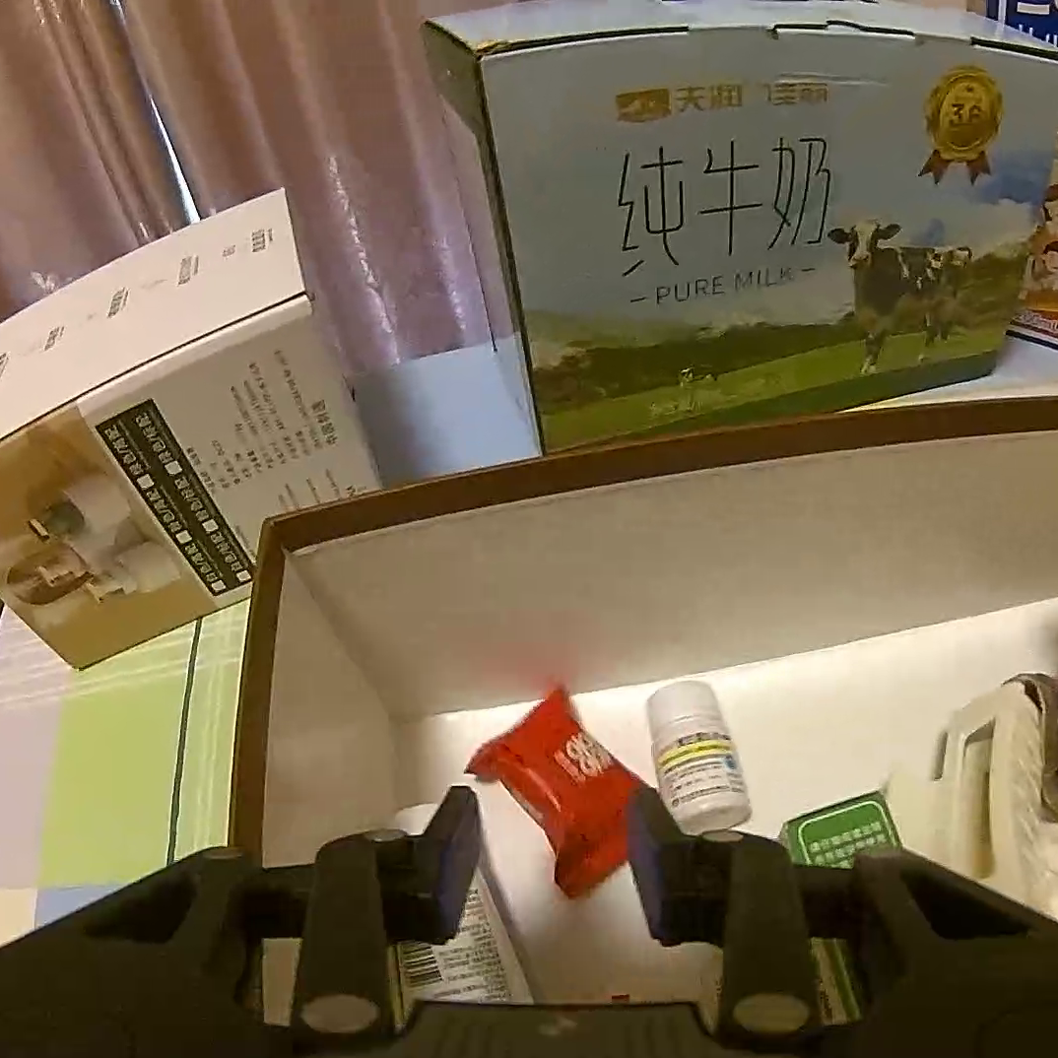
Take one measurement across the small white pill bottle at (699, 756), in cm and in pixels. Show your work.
Physical size ≈ 2.7 cm
Edges: (655, 766), (735, 748)
Apparent size = √((735 - 655)² + (766 - 748)²) = 82 px
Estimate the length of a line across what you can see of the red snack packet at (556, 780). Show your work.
Physical size ≈ 6.0 cm
Edges: (515, 726), (621, 863)
Apparent size = √((621 - 515)² + (863 - 726)²) = 173 px
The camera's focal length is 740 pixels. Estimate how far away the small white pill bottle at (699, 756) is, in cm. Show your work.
Distance = focal length × physical size / apparent size = 740 × 2.7 / 82 = 24.4 cm
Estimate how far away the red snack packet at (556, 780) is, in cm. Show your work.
Distance = focal length × physical size / apparent size = 740 × 6.0 / 173 = 25.7 cm
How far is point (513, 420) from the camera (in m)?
0.365
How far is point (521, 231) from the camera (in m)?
0.231
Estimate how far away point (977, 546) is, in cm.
23.2
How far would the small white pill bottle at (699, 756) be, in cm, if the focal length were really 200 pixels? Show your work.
Distance = focal length × physical size / apparent size = 200 × 2.7 / 82 = 6.6 cm
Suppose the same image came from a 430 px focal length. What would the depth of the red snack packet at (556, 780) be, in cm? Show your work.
Distance = focal length × physical size / apparent size = 430 × 6.0 / 173 = 14.9 cm
